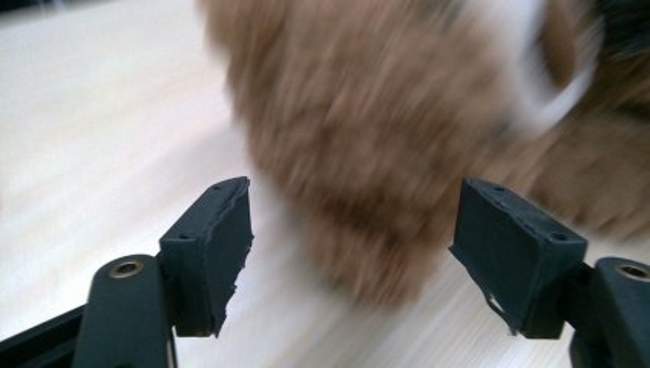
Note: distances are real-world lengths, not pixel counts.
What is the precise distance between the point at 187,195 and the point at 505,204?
0.152m

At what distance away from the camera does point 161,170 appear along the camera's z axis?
0.187 meters

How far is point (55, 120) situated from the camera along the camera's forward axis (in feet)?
0.694

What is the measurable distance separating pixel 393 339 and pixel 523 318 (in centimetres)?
7.3

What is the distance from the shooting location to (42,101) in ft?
0.731

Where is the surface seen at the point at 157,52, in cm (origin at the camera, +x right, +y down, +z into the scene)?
(-13.4, -10.5, 26.4)

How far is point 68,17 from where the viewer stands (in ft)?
0.974

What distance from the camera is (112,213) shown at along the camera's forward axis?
16.9cm

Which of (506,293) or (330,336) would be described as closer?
(506,293)

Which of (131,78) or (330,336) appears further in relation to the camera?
(131,78)

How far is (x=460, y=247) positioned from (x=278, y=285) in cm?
8.4

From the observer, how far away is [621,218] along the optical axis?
17.2 centimetres

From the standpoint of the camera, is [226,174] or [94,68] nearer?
[226,174]

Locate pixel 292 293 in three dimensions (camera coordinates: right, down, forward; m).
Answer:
(-0.014, 0.048, 0.146)

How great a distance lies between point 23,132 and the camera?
0.668 ft

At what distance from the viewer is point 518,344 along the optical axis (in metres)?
0.135

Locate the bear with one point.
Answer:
[399,115]
